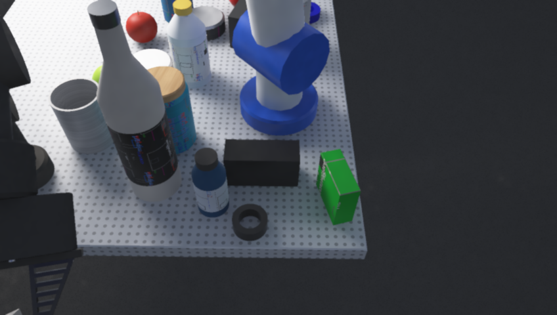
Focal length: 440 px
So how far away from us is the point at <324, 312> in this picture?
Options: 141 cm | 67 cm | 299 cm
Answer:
141 cm
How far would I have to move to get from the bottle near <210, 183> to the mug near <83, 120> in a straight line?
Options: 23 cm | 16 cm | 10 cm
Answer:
23 cm
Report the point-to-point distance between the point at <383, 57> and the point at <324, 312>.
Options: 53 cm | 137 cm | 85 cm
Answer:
137 cm
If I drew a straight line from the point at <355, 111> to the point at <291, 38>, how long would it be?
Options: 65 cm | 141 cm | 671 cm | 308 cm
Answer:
141 cm
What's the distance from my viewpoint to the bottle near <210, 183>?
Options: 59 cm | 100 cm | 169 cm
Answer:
59 cm
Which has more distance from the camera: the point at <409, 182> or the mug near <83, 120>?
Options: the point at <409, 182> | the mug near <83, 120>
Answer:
the point at <409, 182>
